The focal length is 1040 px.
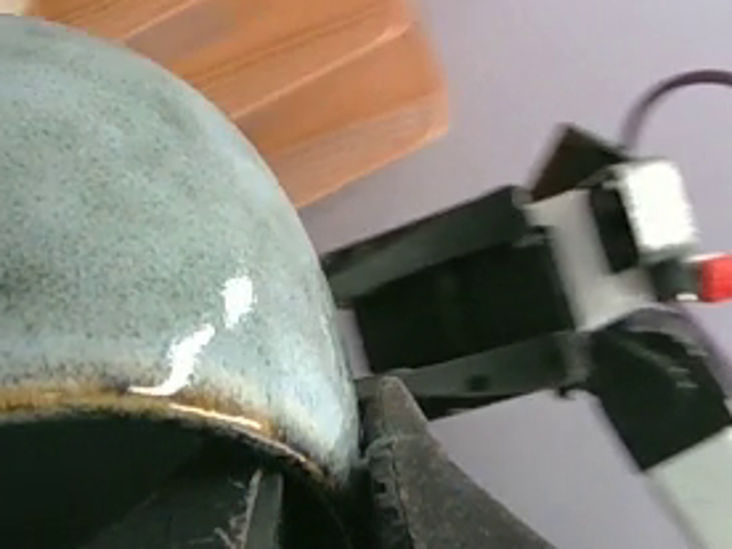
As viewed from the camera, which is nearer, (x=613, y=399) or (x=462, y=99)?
(x=613, y=399)

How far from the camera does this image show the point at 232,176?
11.7 cm

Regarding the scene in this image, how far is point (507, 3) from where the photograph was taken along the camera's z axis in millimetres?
854

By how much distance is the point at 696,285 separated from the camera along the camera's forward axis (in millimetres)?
428

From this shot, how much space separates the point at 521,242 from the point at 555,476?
483mm

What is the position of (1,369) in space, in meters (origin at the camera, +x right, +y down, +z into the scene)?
(-0.031, 0.008, 0.086)

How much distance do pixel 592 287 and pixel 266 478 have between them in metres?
0.352

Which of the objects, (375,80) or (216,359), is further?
(375,80)

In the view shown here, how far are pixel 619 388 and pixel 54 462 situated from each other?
1.301 feet

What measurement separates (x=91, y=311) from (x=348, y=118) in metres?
0.716

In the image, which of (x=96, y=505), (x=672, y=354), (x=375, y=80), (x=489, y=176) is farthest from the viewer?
(x=489, y=176)

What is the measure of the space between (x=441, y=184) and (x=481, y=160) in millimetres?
39

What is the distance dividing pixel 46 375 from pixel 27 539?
0.070m

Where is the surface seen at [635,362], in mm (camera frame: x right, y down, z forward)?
(127, 41, 495)

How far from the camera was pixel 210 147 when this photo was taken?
11.7 cm

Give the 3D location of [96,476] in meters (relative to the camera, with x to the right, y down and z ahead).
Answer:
(-0.038, 0.028, 0.146)

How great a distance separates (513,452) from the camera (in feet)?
2.906

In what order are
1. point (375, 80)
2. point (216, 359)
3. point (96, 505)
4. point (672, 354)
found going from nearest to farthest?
point (216, 359) < point (96, 505) < point (672, 354) < point (375, 80)

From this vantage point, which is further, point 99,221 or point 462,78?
point 462,78

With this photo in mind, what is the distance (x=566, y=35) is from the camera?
83.9cm

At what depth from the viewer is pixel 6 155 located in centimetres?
9.9

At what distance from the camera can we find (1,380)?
0.086m

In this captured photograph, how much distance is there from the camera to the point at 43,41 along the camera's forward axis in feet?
0.377
